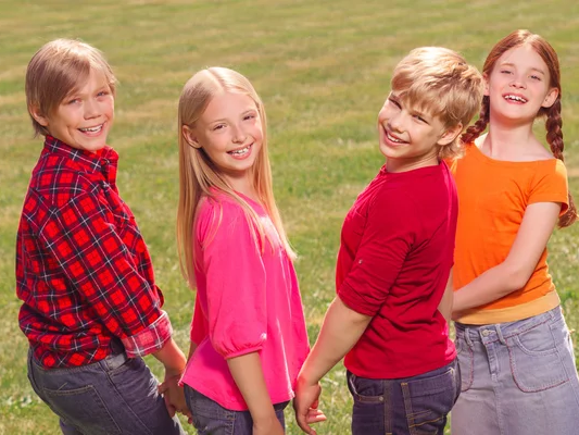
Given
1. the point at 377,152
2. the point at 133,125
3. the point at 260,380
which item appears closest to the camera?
the point at 260,380

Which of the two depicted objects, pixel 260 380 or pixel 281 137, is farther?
pixel 281 137

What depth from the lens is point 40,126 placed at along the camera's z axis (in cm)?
342

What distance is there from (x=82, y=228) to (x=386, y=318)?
3.44 feet

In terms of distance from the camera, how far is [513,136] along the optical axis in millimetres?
3734

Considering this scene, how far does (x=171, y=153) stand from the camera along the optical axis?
13114 mm

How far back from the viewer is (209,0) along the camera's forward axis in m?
28.5

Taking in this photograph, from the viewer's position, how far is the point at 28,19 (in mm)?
26021

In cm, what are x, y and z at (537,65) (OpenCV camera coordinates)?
(94, -58, 368)

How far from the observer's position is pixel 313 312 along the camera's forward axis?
7206 millimetres

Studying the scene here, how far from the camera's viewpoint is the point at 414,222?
3.09 metres

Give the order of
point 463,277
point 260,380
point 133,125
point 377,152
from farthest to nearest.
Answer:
point 133,125
point 377,152
point 463,277
point 260,380

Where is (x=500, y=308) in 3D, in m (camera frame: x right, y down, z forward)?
(0.80, 0.34, 3.67)

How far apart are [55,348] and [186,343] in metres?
3.46

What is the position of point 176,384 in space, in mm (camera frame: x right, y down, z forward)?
(-408, 603, 3499)

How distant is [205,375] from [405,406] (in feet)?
2.23

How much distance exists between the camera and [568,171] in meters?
11.4

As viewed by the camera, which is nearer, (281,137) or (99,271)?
(99,271)

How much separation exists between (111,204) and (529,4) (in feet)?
76.8

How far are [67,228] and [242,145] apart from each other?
64cm

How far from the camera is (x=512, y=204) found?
3619 millimetres

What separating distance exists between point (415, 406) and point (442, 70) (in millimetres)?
1126
